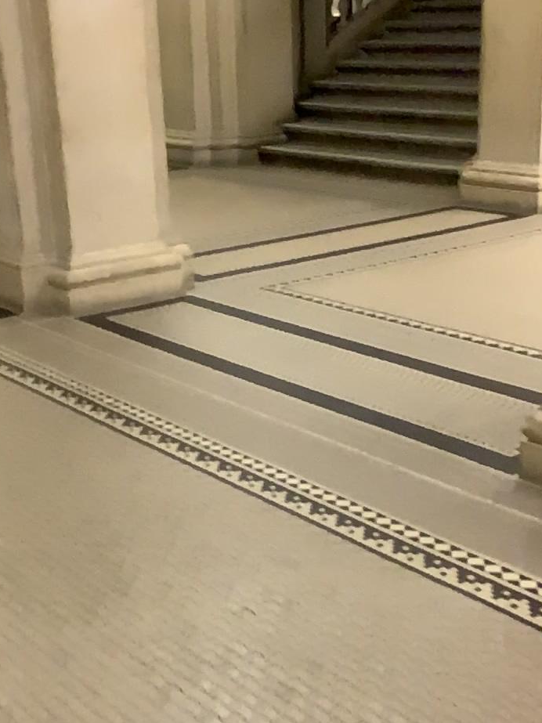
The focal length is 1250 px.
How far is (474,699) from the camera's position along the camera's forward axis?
2694 mm

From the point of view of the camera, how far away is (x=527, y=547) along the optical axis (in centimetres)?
345

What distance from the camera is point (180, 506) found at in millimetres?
3815

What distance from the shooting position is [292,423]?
4491mm

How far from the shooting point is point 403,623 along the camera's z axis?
3.05 metres

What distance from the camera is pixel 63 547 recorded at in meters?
3.55

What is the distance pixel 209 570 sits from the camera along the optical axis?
3373 millimetres

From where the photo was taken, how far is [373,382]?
16.1 feet

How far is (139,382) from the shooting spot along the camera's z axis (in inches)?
196
